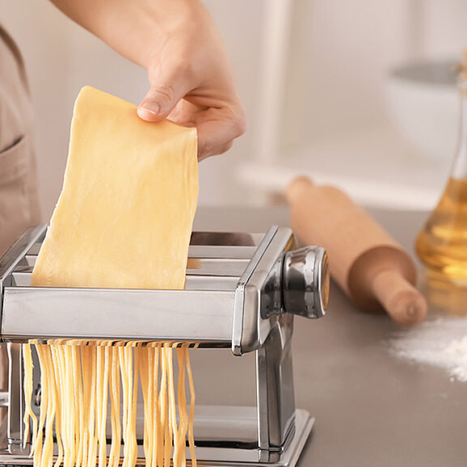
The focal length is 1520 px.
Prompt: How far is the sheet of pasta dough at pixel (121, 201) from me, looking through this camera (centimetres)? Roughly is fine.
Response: 99 centimetres.

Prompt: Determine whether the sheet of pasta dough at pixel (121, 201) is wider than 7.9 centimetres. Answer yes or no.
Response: Yes.

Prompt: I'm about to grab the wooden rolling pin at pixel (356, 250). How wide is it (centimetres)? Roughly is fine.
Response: 6 centimetres.

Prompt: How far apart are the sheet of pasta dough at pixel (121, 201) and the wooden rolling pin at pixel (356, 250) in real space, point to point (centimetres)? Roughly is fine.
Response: 42 centimetres.

